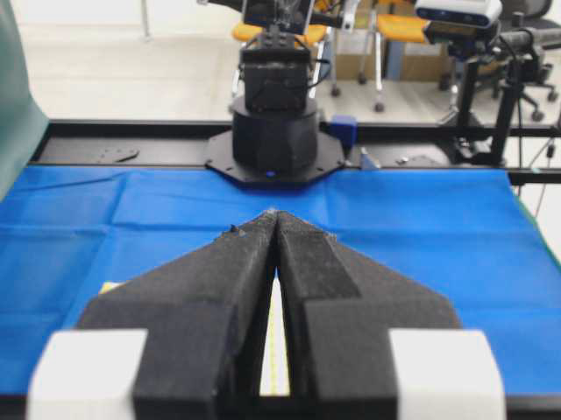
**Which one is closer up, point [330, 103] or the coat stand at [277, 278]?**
Can't see any coat stand

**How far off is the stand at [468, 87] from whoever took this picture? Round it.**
Approx. 36 in

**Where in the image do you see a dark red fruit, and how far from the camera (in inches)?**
Not in this picture

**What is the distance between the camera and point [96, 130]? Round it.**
Approx. 37 in

